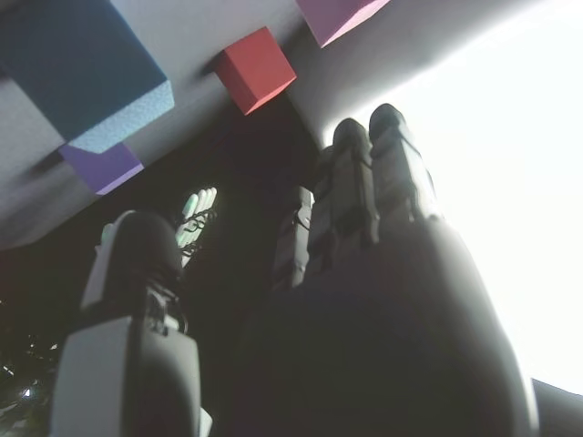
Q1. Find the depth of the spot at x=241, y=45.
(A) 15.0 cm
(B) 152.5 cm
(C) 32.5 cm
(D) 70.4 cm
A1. (C) 32.5 cm

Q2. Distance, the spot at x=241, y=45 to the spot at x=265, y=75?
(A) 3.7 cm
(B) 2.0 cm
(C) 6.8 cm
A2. (A) 3.7 cm

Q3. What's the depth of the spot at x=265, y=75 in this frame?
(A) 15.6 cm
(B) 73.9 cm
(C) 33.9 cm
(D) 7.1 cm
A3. (C) 33.9 cm

